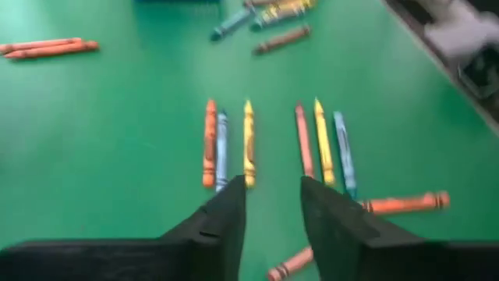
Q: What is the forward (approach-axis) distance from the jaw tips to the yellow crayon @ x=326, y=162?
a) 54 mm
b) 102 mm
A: b)
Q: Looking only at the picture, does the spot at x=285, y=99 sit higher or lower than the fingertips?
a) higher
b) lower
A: a)
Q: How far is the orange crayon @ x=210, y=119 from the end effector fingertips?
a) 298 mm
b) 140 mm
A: b)
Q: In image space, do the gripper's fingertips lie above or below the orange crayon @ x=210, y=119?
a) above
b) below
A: b)
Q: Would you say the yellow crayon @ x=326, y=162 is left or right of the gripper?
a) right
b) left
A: a)
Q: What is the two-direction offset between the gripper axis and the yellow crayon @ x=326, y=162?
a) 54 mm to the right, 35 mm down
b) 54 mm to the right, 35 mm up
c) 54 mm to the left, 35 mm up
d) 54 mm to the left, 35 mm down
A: a)
